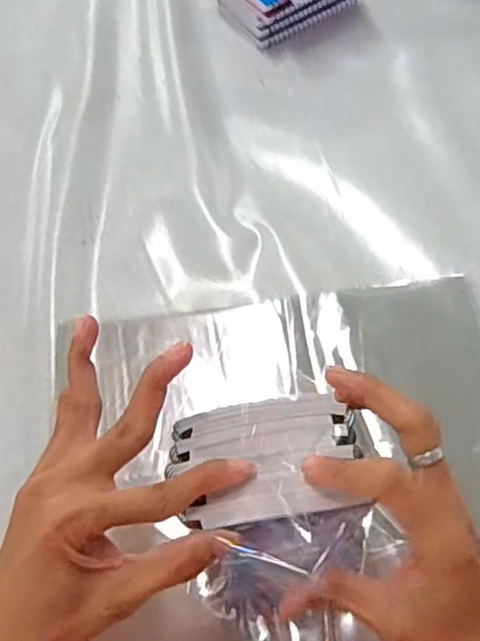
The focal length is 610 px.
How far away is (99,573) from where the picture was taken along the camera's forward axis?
275 millimetres

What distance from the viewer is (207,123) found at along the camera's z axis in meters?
0.581

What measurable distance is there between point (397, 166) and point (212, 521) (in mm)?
372

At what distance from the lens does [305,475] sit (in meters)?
0.297

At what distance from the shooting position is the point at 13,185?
56.3cm

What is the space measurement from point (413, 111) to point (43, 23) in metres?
0.435

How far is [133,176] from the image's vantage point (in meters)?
0.547

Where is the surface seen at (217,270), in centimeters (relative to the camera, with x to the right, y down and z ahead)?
(-1.8, -4.2, 50.1)

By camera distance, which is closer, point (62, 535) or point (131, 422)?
point (62, 535)

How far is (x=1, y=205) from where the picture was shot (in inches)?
21.75

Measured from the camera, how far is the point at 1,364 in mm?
489

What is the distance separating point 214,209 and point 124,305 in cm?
11.4

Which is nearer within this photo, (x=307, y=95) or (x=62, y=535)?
(x=62, y=535)

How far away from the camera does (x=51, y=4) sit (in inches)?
28.10

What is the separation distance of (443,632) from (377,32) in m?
0.576

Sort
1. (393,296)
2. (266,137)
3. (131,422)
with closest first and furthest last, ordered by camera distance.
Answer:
(131,422), (393,296), (266,137)

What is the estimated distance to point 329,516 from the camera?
0.292 m

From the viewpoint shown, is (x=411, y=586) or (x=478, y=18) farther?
(x=478, y=18)

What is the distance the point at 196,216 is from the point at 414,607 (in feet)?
1.148

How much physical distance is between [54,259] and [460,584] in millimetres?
396

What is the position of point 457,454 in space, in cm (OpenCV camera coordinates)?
(15.3, 9.3, 42.8)

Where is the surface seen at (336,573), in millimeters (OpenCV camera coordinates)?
(45, 117, 288)

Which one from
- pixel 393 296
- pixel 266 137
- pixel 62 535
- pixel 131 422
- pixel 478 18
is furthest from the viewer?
pixel 478 18
